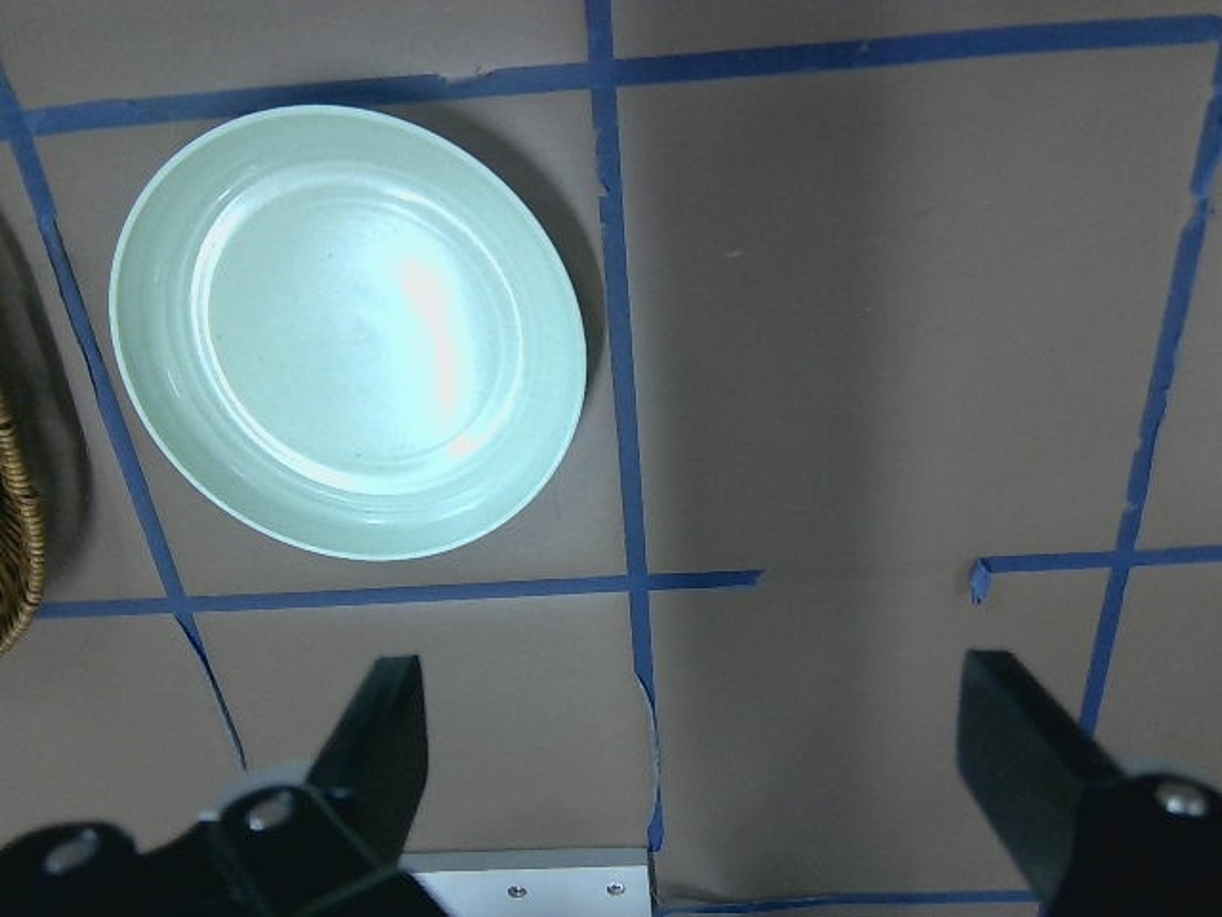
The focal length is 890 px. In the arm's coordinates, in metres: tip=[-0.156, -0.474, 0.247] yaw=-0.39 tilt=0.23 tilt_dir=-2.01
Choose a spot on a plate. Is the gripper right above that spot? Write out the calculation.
Plate: at (346, 319)
Where the gripper would land: (669, 303)
Gap right in the image ≈ -0.137 m
Gap up in the image ≈ -0.003 m
Image right, in the arm's axes = (cos(yaw), sin(yaw)) = (cos(-0.39), sin(-0.39)) = (0.925, -0.380)
Image up, in the arm's axes = (-sin(yaw), cos(yaw)) = (0.380, 0.925)
Move = gap right × image right + gap up × image up = -0.137 × (0.925, -0.380) + (-0.003) × (0.380, 0.925) = (-0.128, 0.049) m
Target = tip + move = (-0.156, -0.474) + (-0.128, 0.049) = (-0.284, -0.425) m
Length of the move = √((-0.128)² + 0.049²) = 0.137 m
Lined up (within 0.02 m)? 0.137 ≥ 0.02, so no
